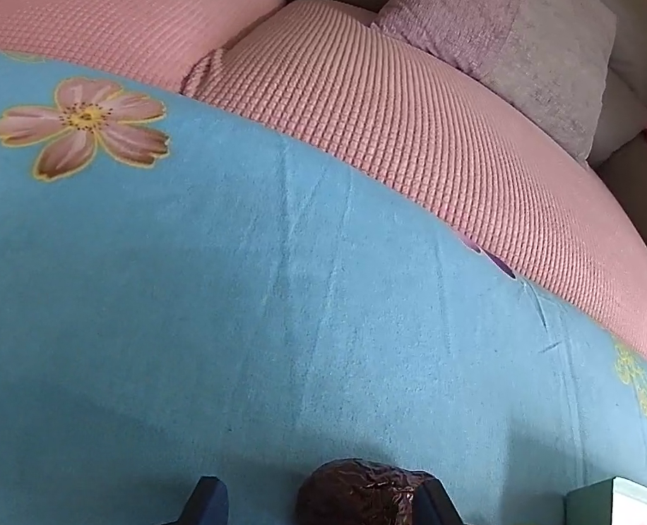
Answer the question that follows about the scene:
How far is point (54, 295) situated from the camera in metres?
0.126

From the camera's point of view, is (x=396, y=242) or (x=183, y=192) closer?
(x=183, y=192)

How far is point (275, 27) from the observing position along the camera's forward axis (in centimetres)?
45.3

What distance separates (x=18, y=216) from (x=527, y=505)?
255mm

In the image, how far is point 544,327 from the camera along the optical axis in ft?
0.850

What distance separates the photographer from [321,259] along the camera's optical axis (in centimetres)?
19.3

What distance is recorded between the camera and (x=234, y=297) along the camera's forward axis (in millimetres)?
160

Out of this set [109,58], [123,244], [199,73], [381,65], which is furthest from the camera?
[381,65]

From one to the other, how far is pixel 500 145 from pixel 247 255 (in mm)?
354

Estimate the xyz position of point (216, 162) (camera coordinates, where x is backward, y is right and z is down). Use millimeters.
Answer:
(-199, -50, -49)

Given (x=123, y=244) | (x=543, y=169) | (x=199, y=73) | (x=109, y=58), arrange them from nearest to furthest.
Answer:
(x=123, y=244) → (x=109, y=58) → (x=199, y=73) → (x=543, y=169)

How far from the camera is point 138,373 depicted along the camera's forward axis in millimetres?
125

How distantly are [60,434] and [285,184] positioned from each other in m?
0.151

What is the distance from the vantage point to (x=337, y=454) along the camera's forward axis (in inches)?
5.52

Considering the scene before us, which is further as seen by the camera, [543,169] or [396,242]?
[543,169]

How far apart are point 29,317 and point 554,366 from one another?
0.899 ft

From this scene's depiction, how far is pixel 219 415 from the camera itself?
129 millimetres

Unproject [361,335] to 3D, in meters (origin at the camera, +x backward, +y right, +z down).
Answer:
(-0.178, 0.016, 0.030)

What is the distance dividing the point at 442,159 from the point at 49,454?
0.329 m

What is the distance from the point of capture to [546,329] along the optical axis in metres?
0.259

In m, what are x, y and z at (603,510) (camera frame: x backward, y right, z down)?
(-0.151, 0.138, 0.109)

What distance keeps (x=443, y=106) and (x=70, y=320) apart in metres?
0.397
